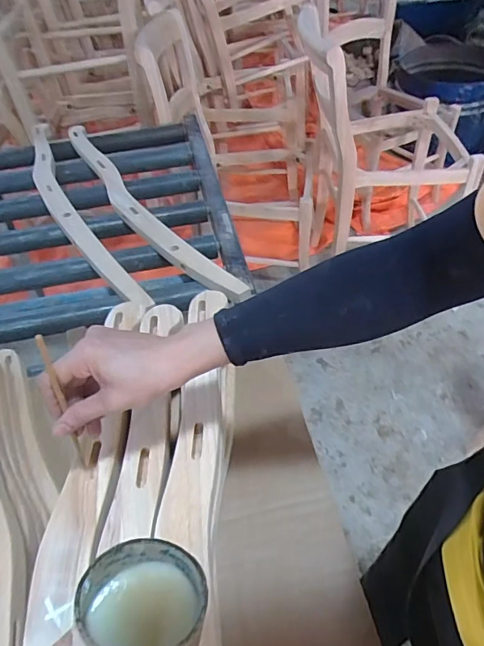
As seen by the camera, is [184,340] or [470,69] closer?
[184,340]

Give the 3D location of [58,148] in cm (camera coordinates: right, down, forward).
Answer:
(-55.9, -53.2, 140.1)

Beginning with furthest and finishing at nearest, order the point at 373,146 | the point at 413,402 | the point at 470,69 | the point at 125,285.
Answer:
the point at 470,69, the point at 373,146, the point at 413,402, the point at 125,285

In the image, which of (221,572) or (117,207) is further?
(117,207)

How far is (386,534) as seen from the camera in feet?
4.069

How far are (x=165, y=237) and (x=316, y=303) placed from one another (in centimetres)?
68.3

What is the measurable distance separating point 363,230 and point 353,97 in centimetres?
60.0

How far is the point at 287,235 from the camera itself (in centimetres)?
214.5

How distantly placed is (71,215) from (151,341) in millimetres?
793

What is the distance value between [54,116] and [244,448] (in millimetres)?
1803

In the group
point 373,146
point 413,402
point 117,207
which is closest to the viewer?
point 117,207

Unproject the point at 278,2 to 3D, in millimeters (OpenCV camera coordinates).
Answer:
(146, -1305, 1869)

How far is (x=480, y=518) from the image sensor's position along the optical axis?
13.72 inches

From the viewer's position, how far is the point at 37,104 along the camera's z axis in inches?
75.05

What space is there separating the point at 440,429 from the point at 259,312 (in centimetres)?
126.9

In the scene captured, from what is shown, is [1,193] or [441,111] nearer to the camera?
[1,193]

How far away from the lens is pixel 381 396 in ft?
5.538

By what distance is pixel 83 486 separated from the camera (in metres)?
0.461

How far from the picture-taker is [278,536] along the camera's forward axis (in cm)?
60.1

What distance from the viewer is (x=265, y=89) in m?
2.414

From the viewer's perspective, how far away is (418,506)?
63.9 centimetres

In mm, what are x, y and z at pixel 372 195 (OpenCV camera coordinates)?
(590, -575, 2074)

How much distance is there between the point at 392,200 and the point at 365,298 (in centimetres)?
194.4
